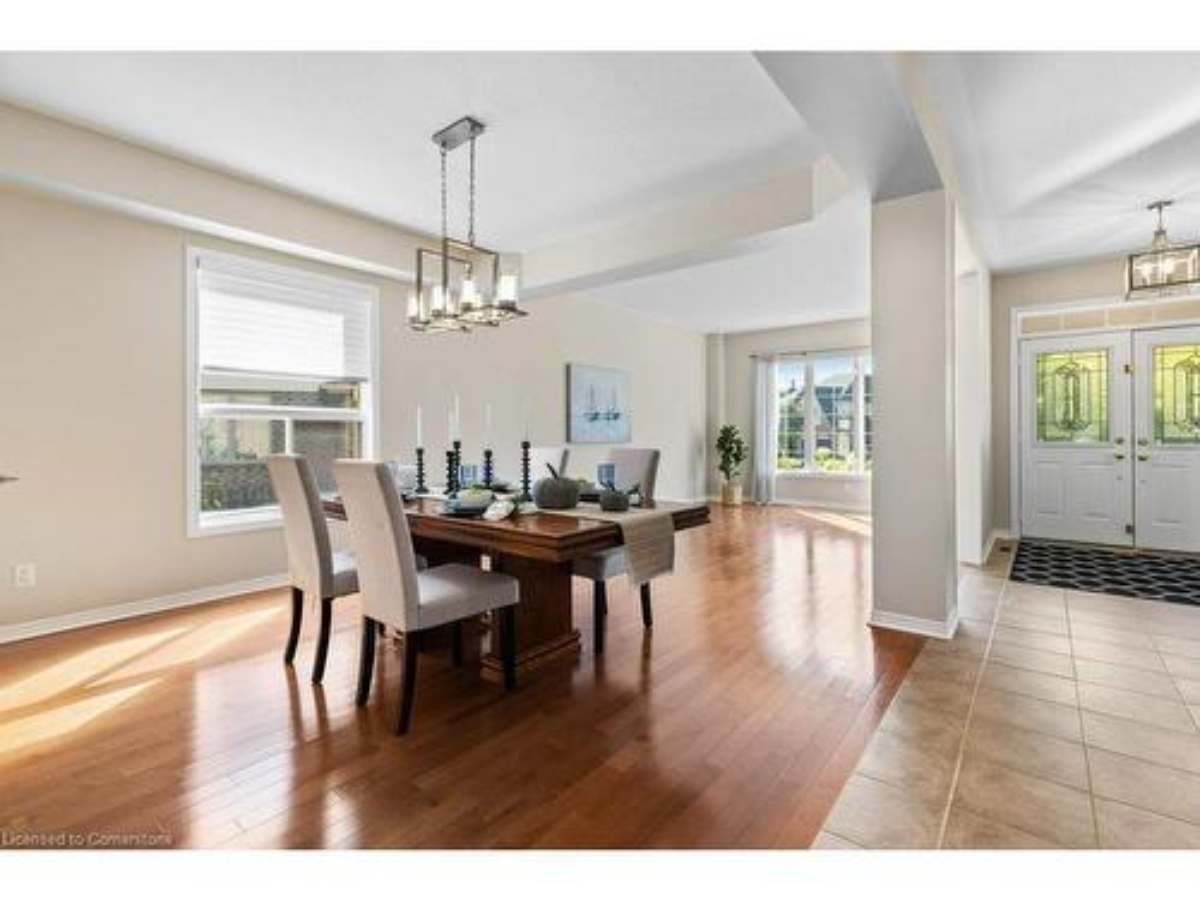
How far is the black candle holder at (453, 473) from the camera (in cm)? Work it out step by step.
Endpoints: (452, 450), (451, 496)
Real size: about 24.6 cm
Apparent size = sqrt((452 - 451)^2 + (496 - 450)^2) = 46 px
Focal length: about 570 px
Distance = focal length * real size / apparent size = 570 * 24.6 / 46 = 304.8 cm
